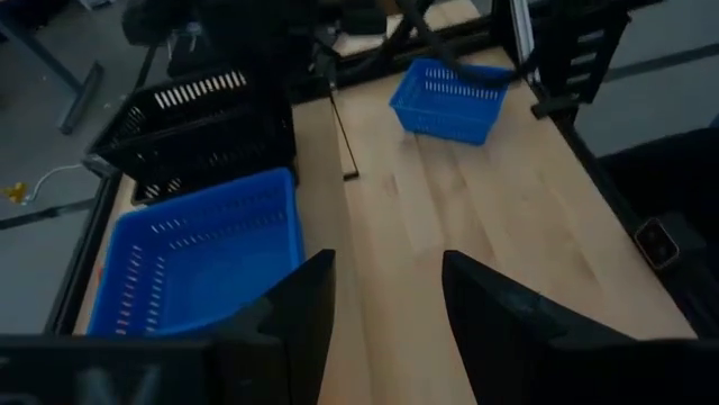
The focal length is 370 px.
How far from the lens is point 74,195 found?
2029 mm

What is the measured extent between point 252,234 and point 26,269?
2155 millimetres

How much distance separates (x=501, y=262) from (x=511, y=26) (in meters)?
0.400

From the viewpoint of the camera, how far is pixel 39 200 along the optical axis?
6.766ft

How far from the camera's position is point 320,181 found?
358mm

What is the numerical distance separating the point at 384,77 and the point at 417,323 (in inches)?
17.49

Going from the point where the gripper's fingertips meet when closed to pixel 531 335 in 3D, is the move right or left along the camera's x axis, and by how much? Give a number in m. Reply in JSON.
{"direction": "right", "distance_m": 0.019}

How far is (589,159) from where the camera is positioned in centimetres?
48.3

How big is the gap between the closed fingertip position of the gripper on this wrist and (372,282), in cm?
34.6

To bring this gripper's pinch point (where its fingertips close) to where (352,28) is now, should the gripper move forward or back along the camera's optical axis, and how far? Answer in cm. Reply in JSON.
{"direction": "forward", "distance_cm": 14.4}

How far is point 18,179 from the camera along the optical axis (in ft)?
7.287

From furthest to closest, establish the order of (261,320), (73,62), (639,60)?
(73,62), (639,60), (261,320)

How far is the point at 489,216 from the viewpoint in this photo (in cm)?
46.6

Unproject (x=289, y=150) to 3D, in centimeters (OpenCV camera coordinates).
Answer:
(-6.6, -5.1, 33.2)

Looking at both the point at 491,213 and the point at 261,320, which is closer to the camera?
the point at 261,320

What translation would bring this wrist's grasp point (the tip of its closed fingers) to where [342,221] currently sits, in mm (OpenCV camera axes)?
(-28, -5, 218)

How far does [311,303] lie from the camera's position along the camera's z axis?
7.2 cm

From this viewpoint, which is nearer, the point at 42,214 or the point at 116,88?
the point at 42,214

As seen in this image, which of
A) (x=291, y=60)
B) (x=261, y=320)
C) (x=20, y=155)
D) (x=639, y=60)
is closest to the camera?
(x=261, y=320)

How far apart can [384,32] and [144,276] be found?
270 mm

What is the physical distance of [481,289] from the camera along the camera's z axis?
80mm

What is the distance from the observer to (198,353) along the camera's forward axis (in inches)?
1.33

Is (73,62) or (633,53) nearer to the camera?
(633,53)

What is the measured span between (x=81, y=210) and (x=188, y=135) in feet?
7.006

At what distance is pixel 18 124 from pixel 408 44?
3.200 m

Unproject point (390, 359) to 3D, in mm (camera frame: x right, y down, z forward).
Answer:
(31, 167, 394)

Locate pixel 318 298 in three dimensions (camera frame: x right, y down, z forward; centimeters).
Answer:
(-0.9, 2.0, 7.8)
